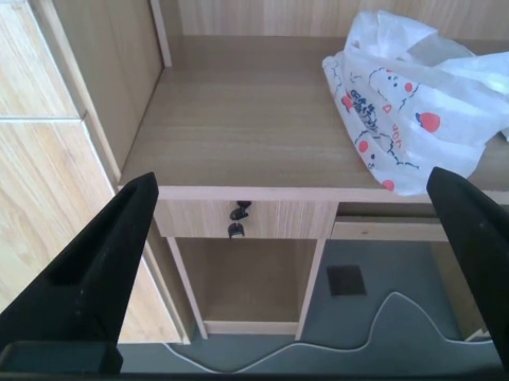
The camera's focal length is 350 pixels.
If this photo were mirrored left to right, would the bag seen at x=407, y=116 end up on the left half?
yes

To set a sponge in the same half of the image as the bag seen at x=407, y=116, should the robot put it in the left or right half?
right

